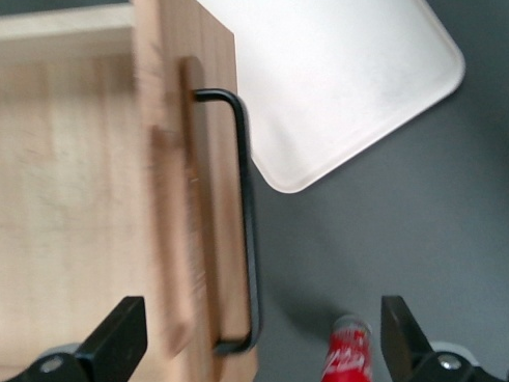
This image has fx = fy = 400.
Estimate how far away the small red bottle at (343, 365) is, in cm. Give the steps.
Physical size ≈ 4.9 cm
Endpoints: (324, 365), (370, 365)
Size in pixels = 370 - 324 = 46 px
Distance = focal length · physical size / size in pixels = 400 · 4.9 / 46 = 42.6 cm
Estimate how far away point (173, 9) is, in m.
0.208
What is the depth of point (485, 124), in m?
0.469
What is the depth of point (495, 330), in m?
0.479
